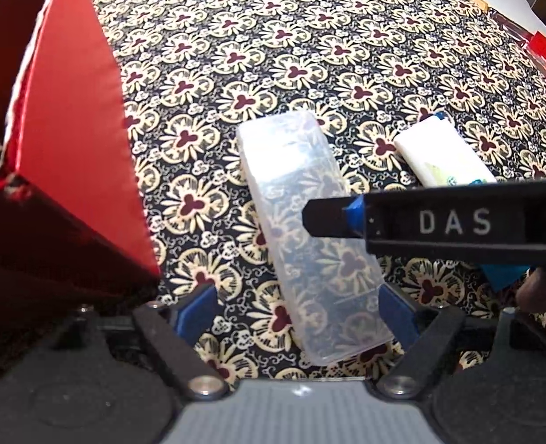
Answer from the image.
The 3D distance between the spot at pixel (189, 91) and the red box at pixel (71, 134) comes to 140 millimeters.
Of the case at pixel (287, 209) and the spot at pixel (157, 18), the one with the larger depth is the spot at pixel (157, 18).
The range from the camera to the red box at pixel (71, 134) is 112 millimeters.
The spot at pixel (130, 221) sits 165 millimeters from the camera.
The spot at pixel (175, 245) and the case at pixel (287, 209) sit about 78 millimeters from each other.
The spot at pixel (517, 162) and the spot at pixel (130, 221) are 277 millimeters apart.
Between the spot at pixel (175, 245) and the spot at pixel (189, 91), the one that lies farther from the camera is the spot at pixel (189, 91).
